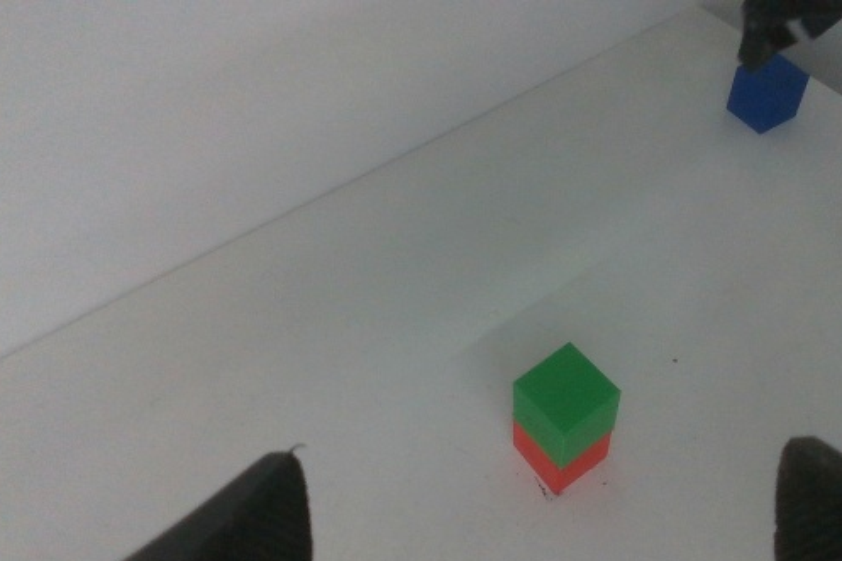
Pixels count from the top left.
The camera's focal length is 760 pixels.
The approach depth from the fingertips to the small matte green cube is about 329 millimetres.
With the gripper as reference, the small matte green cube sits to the right.
